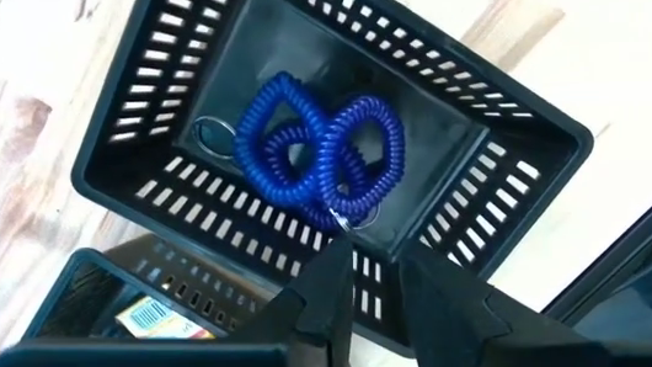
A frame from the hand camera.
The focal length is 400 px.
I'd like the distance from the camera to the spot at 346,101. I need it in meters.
Roughly 0.186 m
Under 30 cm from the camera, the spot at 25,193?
Yes
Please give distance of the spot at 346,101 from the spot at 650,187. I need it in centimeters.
Roughly 16.1 cm
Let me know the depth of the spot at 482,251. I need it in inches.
Roughly 6.2 in
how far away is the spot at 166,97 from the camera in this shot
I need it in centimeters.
Roughly 16.7 cm
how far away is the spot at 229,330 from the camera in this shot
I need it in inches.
Roughly 6.7 in
